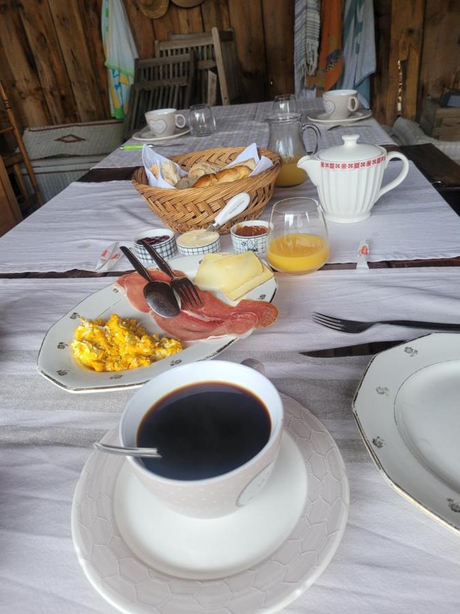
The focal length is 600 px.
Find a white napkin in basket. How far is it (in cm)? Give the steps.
Position in the image: (160, 159)
Edge pixels: (144, 167), (270, 160)
Apparent size = sqrt((270 - 144)**2 + (167 - 160)**2) = 126 px
True size ~ 19.8 cm
Depth = focal length * true size / apparent size = 600 * 19.8 / 126 = 94.3 cm
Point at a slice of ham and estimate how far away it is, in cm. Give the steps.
Position in the image: (203, 314)
Edge pixels: (118, 287), (270, 324)
Apparent size = sqrt((270 - 118)**2 + (324 - 287)**2) = 156 px
True size ~ 16.8 cm
Depth = focal length * true size / apparent size = 600 * 16.8 / 156 = 64.6 cm
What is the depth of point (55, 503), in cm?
51.1
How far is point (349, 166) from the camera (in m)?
0.812
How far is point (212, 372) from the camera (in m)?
0.509
